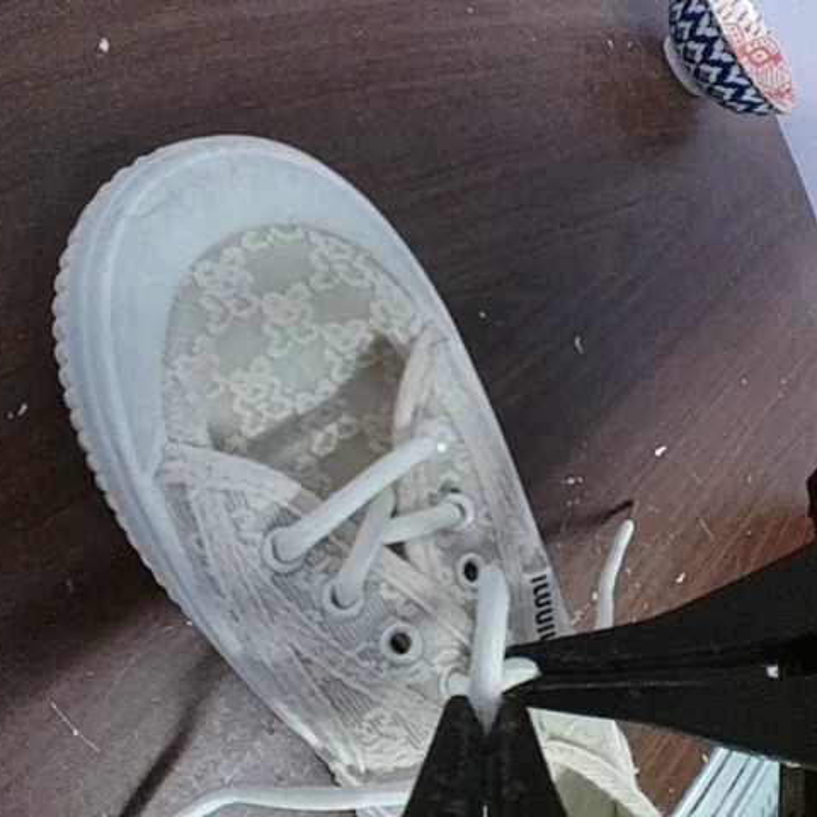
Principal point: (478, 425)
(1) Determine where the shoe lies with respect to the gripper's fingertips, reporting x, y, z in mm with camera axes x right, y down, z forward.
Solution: (-44, -49, 32)
